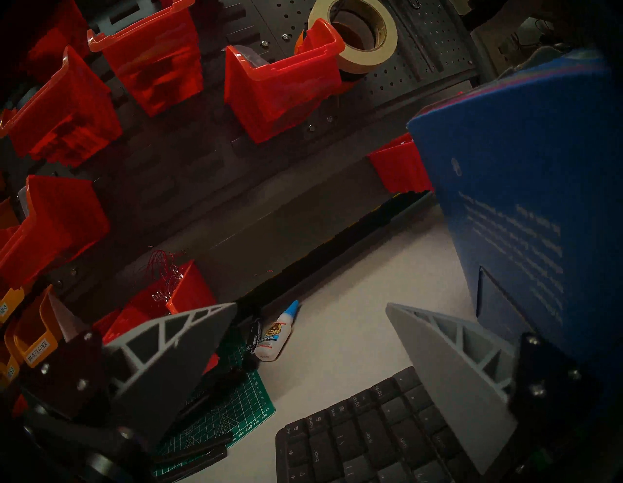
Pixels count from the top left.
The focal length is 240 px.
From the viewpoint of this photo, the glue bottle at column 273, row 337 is 31.2 centimeters away.
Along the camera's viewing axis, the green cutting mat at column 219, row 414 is 24.9 centimeters out.
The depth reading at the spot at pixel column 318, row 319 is 33.0 centimeters.
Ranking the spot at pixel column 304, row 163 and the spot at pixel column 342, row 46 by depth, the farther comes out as the spot at pixel column 304, row 163.
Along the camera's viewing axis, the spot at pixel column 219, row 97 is 31.7 centimeters out.
